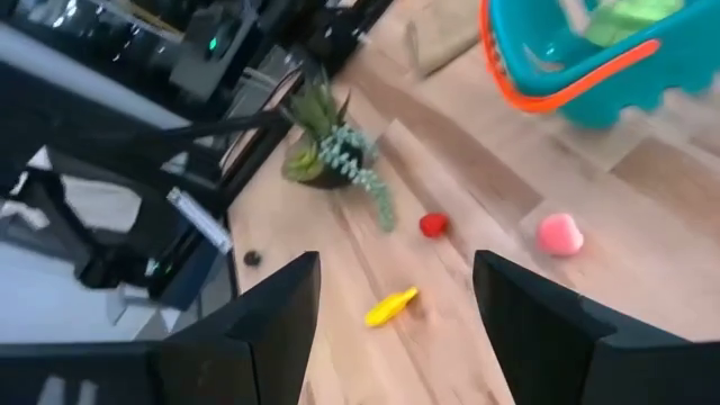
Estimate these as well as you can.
<question>distance from camera to point 471,162? Answer in cm. Answer in a sentence.</question>
<answer>Point 471,162 lies at roughly 36.6 cm from the camera.</answer>
<question>Checking: how far is point 25,23 from my camera right now? Answer in cm. Answer in a sentence.</question>
<answer>The distance between the lens and point 25,23 is 271.8 cm.</answer>
<question>Quick one: point 473,317 nearer the lens than point 52,37?</question>
<answer>yes</answer>
